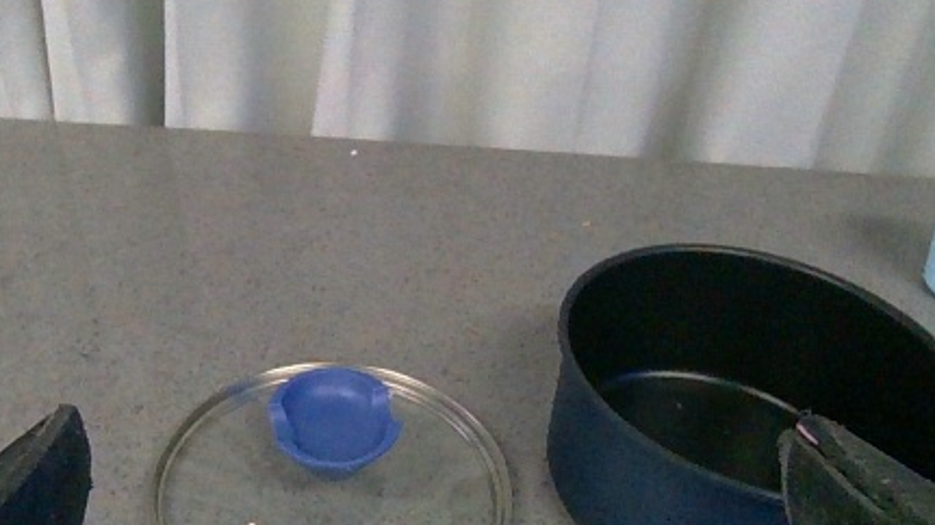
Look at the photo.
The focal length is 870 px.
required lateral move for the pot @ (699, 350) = right
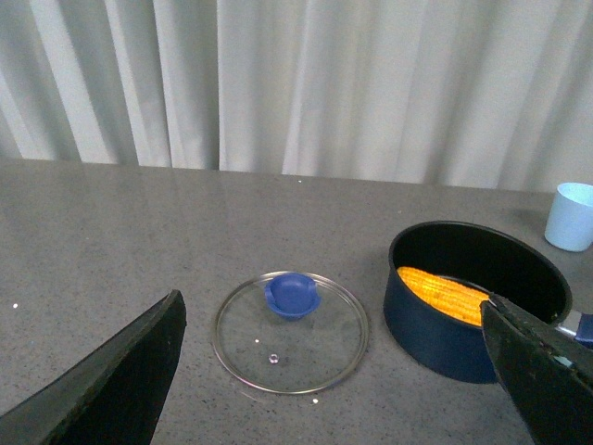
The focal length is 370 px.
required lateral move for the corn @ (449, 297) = right
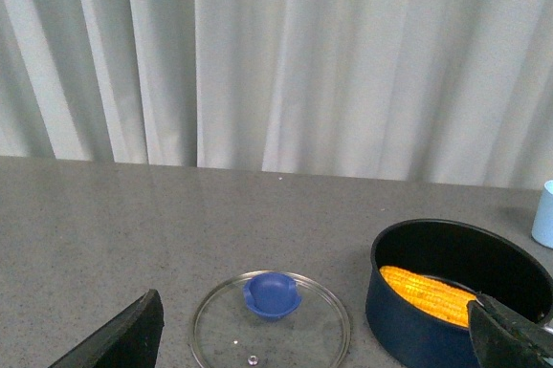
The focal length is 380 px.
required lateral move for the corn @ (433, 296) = right
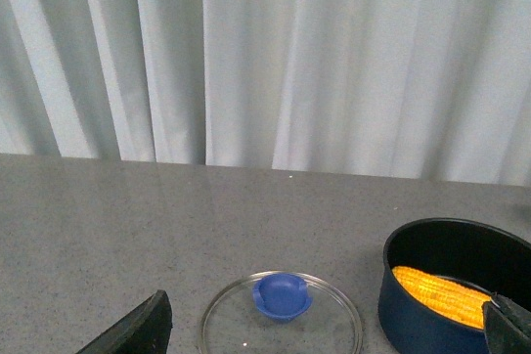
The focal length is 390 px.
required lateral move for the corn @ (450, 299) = right
